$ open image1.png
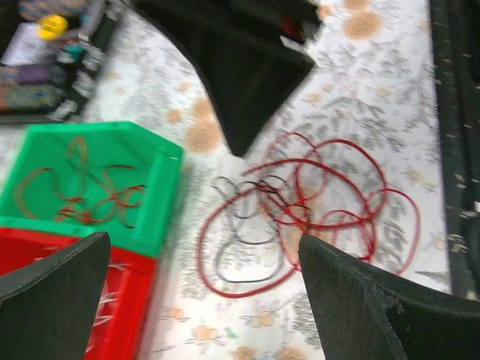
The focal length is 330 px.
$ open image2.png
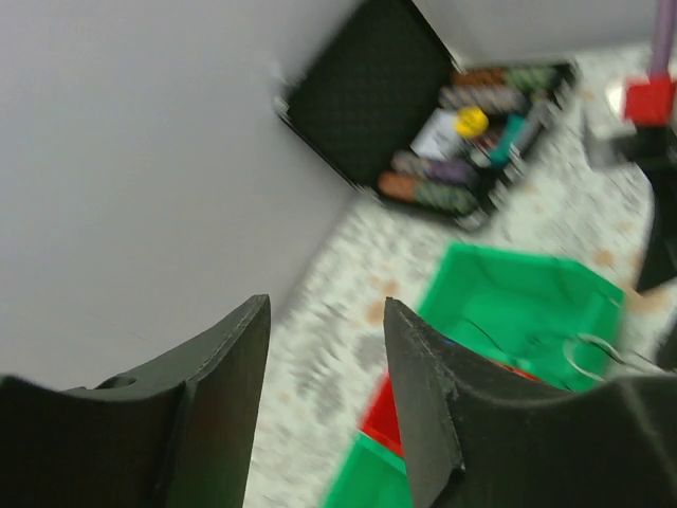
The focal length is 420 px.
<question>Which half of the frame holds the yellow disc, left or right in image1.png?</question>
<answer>left</answer>
